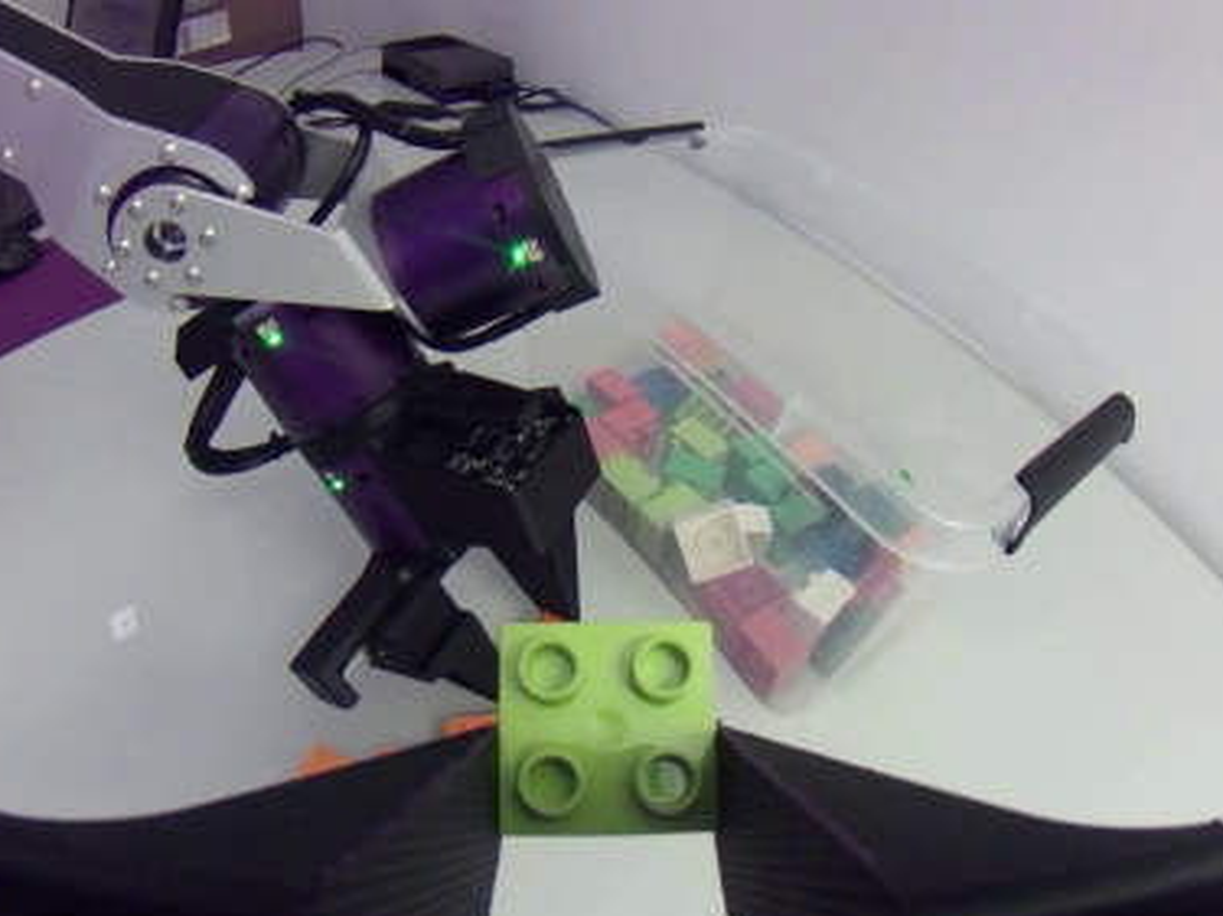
Let's figure out how wide the green brick seen at (601, 682) is. 2.9 cm
From where this photo was taken, how far away is the green brick seen at (601, 682)? 10.0 cm
